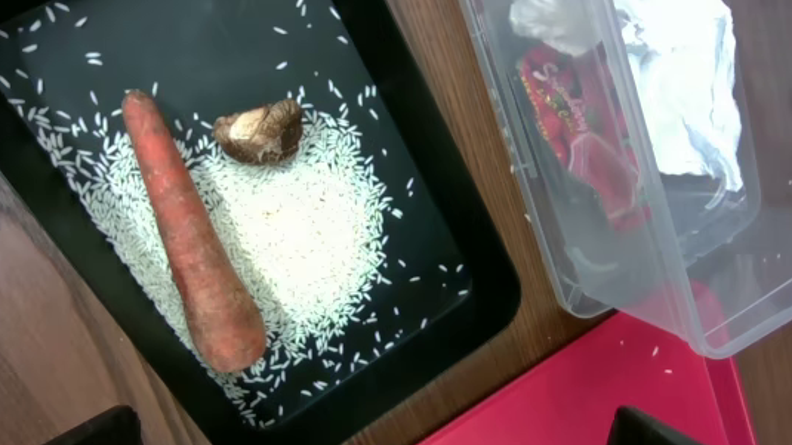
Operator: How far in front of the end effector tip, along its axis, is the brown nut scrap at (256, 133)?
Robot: 161 millimetres
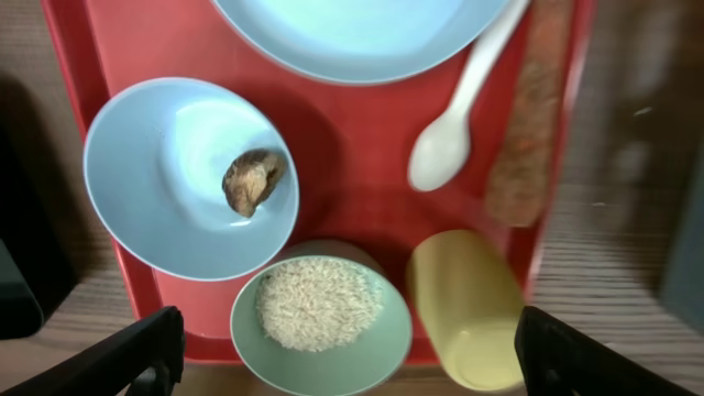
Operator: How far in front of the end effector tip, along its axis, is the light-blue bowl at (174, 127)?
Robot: 155 millimetres
